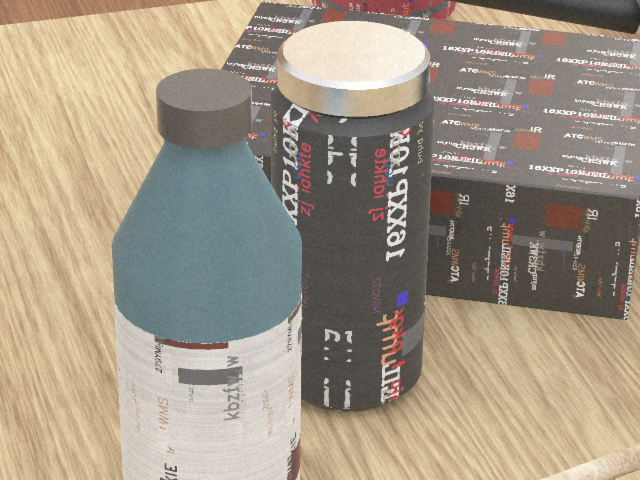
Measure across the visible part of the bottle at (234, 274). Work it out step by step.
Real size: about 6.1 cm
Endpoints: (113, 274), (301, 274)
Size in the image = 301 - 113 = 188 px
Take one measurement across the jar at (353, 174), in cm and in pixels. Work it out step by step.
Real size: about 15.4 cm
Endpoints: (353, 21), (353, 411)
Size in the image = 411 - 21 = 390 px
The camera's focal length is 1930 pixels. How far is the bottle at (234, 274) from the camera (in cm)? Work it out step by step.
Distance = focal length * real size / size in the image = 1930 * 6.1 / 188 = 62.6 cm
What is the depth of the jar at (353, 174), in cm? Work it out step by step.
Distance = focal length * real size / size in the image = 1930 * 15.4 / 390 = 76.2 cm
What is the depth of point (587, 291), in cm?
82.8
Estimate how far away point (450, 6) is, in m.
1.09
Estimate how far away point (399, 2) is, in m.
1.06
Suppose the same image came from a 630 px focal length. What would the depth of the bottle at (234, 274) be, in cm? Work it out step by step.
Distance = focal length * real size / size in the image = 630 * 6.1 / 188 = 20.4 cm
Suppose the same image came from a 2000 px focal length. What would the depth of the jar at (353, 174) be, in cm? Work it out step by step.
Distance = focal length * real size / size in the image = 2000 * 15.4 / 390 = 79.0 cm
